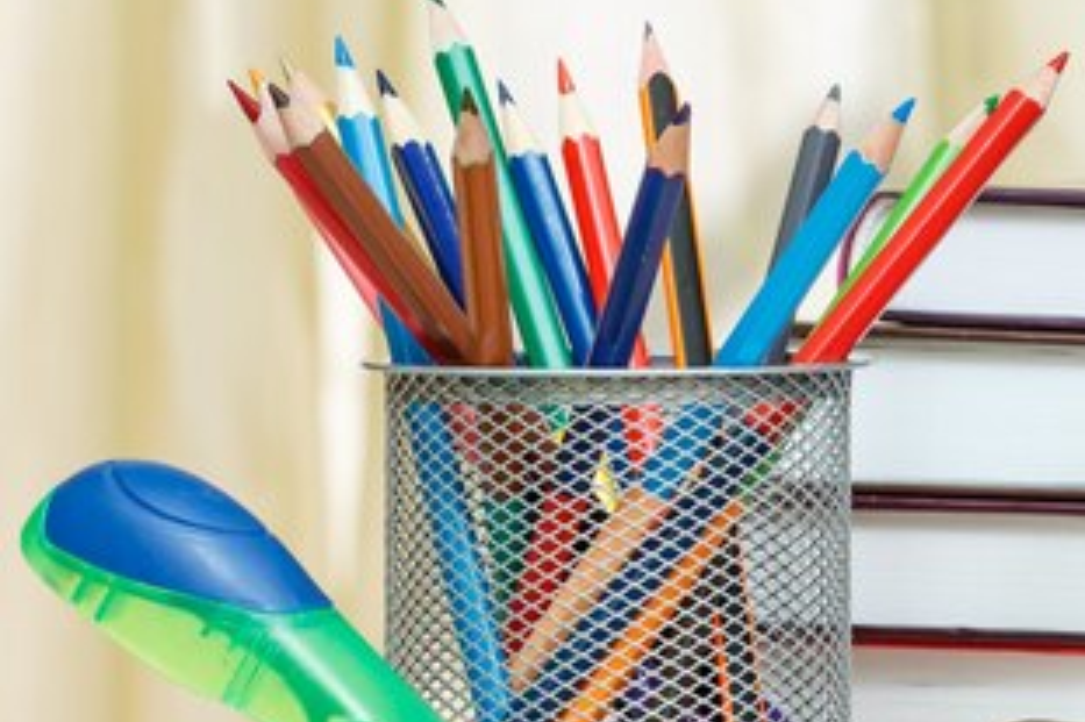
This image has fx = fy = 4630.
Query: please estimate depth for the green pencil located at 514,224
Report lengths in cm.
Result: ~85.3 cm
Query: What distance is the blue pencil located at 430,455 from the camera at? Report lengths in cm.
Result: ~84.0 cm
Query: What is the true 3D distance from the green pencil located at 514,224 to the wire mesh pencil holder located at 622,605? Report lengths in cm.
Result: ~7.5 cm
